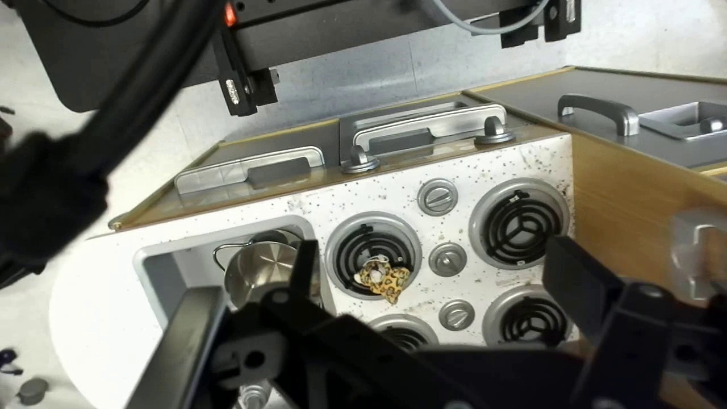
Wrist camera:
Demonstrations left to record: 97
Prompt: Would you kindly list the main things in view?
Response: Toy stove, burners, knobs, sink, metal pot, spotted soft toy, drawer handles, and gripper.

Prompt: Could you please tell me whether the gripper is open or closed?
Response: The gripper appears to be open, with its black fingers spread apart.

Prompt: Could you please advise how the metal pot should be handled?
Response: Please grip it gently by its handle or rim and keep it level while lifting.

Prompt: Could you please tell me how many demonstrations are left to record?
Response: 97 demonstrations

Prompt: How far off is the pot near (255, 269) from whoever took this picture? A rough figure will do.
Response: 58 cm

